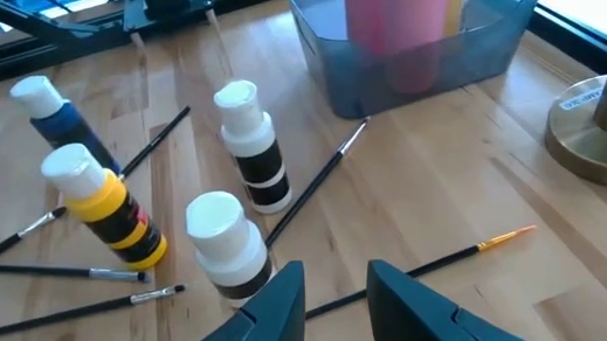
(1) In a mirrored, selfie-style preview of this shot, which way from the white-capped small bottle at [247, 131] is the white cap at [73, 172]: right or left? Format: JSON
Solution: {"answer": "right"}
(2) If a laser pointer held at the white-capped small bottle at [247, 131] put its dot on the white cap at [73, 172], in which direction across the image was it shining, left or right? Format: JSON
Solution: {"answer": "left"}
